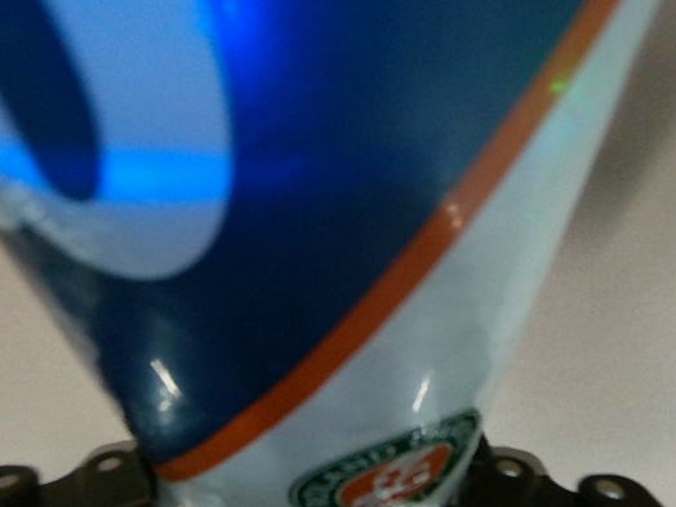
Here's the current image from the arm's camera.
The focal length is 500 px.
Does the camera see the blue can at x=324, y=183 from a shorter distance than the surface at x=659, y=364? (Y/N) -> Y.
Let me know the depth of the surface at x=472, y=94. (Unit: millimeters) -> Somewhere near 92 mm.
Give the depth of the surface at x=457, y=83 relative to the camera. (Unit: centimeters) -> Its depth is about 8.9 cm.
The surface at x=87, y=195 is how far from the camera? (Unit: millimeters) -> About 92 mm.
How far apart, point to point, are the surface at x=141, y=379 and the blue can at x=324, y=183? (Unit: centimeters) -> 5.5 cm
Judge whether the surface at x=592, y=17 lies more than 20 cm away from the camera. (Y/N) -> N.
